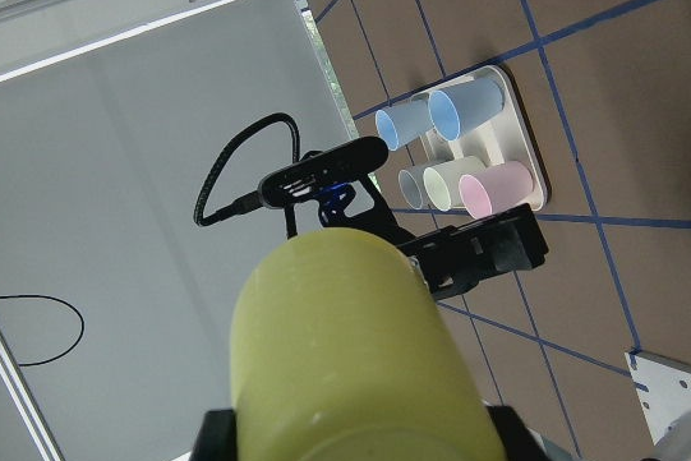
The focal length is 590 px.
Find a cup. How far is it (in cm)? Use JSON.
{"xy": [496, 189], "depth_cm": 83.1}
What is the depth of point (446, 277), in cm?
36.3
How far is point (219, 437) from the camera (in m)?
0.138
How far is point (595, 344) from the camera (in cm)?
89.7
